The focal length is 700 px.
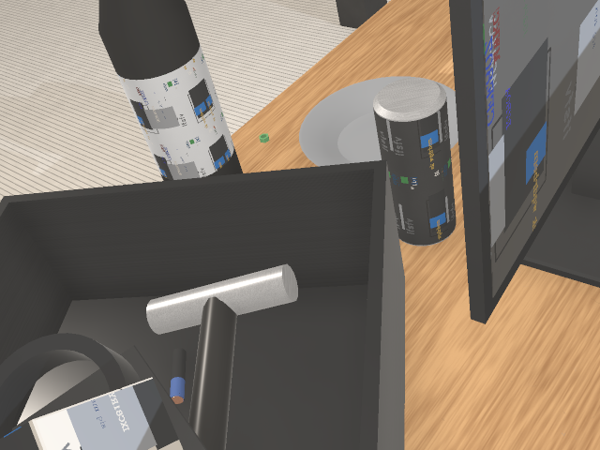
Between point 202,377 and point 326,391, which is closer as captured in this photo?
point 202,377

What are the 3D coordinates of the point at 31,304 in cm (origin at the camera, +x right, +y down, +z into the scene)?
(-21.5, 6.3, 55.8)

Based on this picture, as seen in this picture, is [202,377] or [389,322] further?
[202,377]

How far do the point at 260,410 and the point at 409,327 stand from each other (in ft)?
0.413

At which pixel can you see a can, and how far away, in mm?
(417, 158), 515 mm

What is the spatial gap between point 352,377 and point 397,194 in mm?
146

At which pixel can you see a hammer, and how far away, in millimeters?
(218, 337), 470 millimeters

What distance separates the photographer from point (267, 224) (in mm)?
525

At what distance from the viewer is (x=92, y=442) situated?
0.871 ft

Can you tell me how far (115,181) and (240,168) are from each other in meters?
1.319

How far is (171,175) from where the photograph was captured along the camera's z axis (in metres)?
0.649

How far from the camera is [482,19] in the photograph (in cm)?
24.9

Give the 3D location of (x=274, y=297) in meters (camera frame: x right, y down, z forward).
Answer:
(-0.018, 0.050, 0.478)

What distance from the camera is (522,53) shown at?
0.291 metres

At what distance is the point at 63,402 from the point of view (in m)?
0.428

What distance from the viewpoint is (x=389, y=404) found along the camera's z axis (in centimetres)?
38.9

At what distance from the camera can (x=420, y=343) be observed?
20.12 inches

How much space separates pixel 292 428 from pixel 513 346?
16.4cm

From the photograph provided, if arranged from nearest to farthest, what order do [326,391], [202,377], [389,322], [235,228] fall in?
[389,322] → [202,377] → [326,391] → [235,228]
